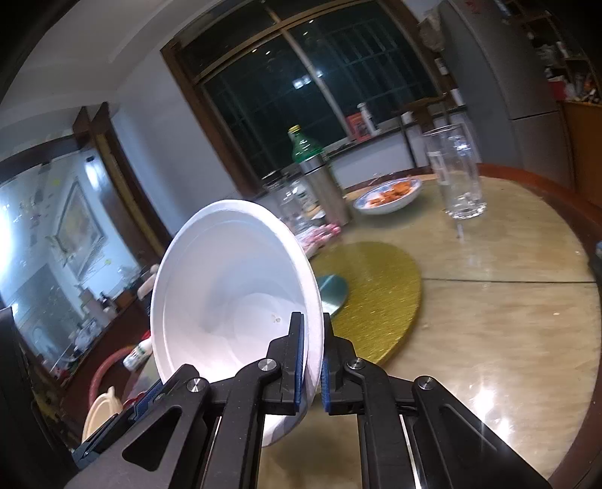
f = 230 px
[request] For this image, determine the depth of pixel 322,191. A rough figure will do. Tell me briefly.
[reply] Somewhere near 22 inches.
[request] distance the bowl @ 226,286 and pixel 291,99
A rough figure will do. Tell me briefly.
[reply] Just about 72 inches.
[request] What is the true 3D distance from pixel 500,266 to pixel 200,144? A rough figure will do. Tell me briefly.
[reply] Just about 78 inches.
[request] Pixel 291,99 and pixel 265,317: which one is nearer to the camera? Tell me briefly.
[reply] Going with pixel 265,317.
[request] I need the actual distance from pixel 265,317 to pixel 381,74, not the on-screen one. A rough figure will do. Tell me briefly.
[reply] Best guess: 78 inches.
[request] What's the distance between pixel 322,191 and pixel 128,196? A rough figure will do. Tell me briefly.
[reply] approx 69 inches
